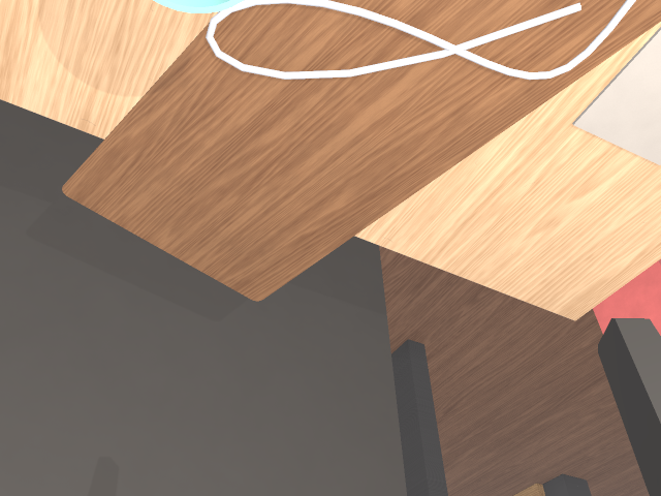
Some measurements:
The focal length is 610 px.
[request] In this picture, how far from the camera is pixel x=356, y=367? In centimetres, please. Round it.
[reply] The camera is 89 centimetres from pixel x=356, y=367.
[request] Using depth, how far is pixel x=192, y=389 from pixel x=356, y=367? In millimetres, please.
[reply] Roughly 255 millimetres.
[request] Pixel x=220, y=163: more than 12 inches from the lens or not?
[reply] yes
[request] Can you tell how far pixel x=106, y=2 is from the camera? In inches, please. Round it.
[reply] 15 inches from the camera.
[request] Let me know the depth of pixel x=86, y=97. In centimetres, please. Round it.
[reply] That's 42 centimetres.
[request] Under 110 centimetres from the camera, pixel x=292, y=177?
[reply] yes
